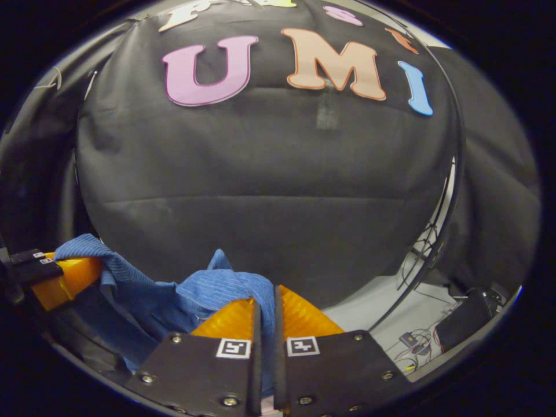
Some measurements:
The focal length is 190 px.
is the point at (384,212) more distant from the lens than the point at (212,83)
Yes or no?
yes

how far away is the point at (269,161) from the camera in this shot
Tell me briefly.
Close to 0.448 m.

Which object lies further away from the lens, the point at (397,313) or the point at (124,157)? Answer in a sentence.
That's the point at (397,313).

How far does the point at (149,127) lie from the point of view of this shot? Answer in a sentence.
The camera is 0.362 m from the point at (149,127).

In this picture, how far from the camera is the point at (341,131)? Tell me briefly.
Looks like 0.444 m.

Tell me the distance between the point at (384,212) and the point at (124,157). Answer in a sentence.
They're about 0.827 m apart.

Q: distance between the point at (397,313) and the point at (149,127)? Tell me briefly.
1.632 m or so.

